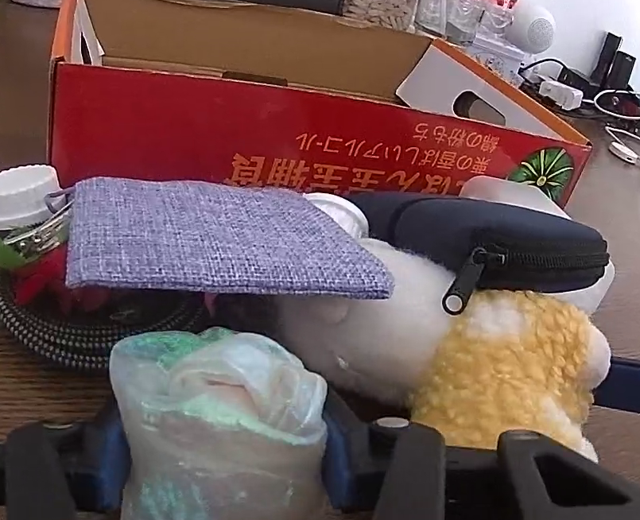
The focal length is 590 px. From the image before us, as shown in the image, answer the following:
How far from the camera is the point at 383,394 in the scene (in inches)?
7.71

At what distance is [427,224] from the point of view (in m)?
0.217

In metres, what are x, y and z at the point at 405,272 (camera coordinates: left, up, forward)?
(-0.029, -0.004, 0.201)

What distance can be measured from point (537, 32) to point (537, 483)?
0.895 meters

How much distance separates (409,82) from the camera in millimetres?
543

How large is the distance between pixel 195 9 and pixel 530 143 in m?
0.283

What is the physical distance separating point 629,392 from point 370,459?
14.0 centimetres

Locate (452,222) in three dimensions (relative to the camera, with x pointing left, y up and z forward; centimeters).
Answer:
(-4.8, 1.3, 21.0)

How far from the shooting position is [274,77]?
0.505 meters

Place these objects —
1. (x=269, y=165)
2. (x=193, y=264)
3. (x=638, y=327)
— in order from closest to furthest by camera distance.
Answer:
(x=193, y=264), (x=269, y=165), (x=638, y=327)

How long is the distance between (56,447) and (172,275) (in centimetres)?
6.9

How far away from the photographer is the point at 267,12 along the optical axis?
1.526 feet

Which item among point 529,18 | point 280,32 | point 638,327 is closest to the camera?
point 638,327

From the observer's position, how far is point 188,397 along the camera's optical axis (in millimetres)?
117

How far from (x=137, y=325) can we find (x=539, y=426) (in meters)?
0.136

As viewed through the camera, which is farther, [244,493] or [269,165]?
[269,165]

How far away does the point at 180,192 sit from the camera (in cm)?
20.0

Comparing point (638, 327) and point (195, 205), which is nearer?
point (195, 205)

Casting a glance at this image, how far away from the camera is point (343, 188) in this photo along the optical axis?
1.039 feet

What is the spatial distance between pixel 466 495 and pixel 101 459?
0.065m

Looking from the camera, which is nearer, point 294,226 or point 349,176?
point 294,226

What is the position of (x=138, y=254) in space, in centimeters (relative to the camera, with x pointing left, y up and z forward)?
(5.0, 0.2, 15.8)

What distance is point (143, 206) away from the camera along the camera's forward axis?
18.3 cm
